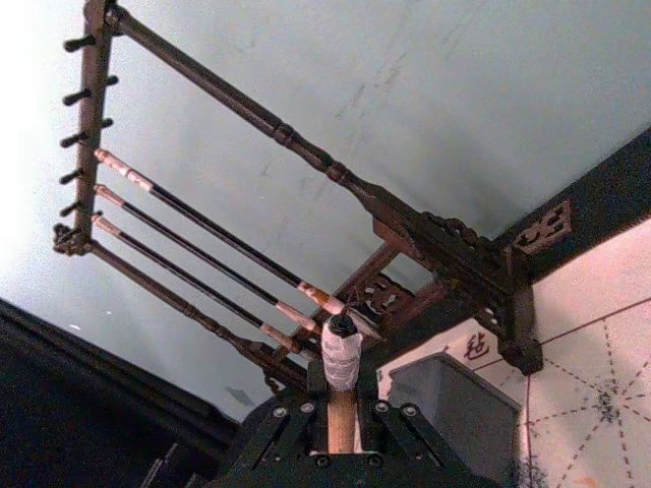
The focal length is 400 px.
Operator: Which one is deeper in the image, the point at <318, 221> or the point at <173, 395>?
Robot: That's the point at <173, 395>.
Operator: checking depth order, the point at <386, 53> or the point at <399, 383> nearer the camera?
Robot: The point at <399, 383> is the nearer one.
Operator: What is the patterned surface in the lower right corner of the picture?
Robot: It is a pale calligraphy practice mat marked with dashed guide lines.
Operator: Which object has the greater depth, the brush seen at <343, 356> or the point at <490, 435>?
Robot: I'd go with the point at <490, 435>.
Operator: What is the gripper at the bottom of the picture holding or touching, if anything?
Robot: It is holding a light wooden stick with a white wrapping and a dark tip.
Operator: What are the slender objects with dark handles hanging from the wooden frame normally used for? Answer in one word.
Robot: Calligraphy
